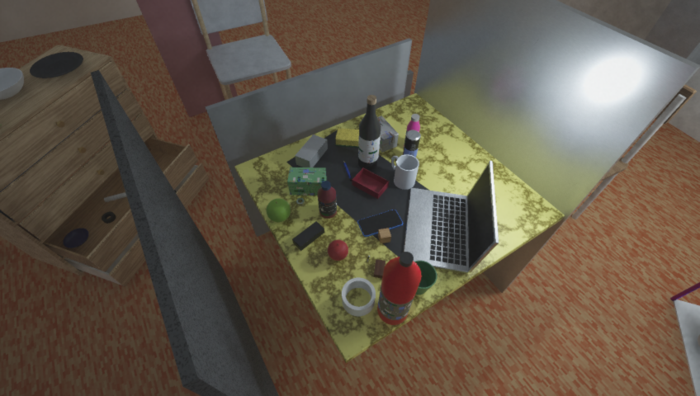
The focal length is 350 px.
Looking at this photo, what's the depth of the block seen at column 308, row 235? 112.4 centimetres
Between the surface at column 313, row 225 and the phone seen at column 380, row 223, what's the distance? 22.3 centimetres
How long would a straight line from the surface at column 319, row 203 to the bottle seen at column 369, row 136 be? 28.7 centimetres
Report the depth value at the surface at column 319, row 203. 114.5 centimetres
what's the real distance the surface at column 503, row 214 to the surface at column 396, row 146 47.7 centimetres
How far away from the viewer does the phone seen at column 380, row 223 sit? 117.6 centimetres
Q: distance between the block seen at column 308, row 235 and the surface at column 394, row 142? 52.7 centimetres
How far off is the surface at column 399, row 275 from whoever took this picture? 77.9 centimetres
